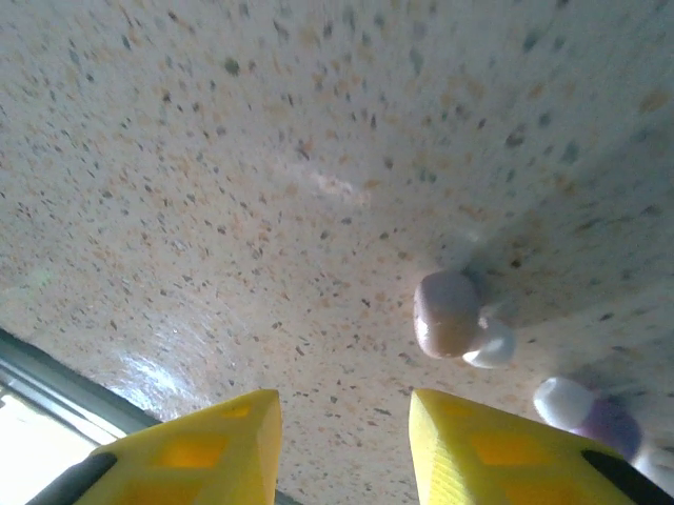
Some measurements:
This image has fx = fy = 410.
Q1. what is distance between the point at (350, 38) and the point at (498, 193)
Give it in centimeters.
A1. 4.2

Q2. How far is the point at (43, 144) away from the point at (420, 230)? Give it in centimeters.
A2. 12.7

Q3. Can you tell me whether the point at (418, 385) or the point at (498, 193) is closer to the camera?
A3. point at (498, 193)

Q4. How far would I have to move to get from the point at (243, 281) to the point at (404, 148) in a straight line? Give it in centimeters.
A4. 6.9

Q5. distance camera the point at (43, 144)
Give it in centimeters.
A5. 13.5

